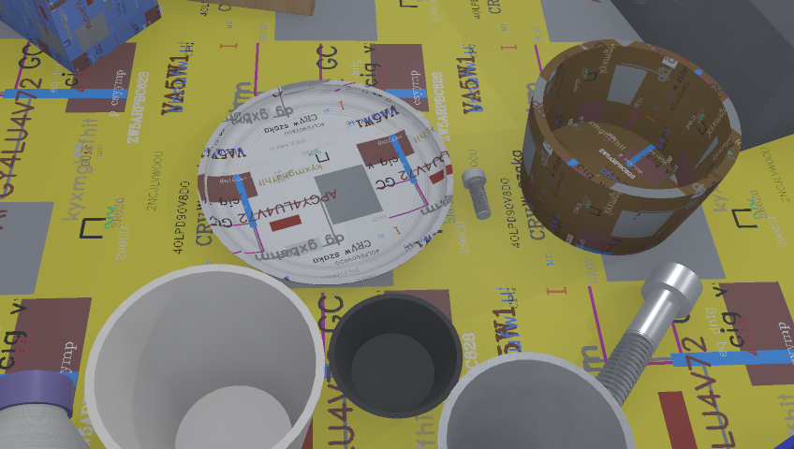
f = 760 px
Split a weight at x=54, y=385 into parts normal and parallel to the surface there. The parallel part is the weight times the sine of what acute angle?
Approximately 50°
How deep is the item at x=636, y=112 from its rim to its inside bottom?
Approximately 54 millimeters
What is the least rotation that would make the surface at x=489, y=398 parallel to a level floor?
Approximately 82°
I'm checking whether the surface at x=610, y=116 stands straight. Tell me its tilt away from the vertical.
Approximately 7°
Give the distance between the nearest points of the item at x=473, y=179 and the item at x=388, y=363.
Approximately 67 millimeters
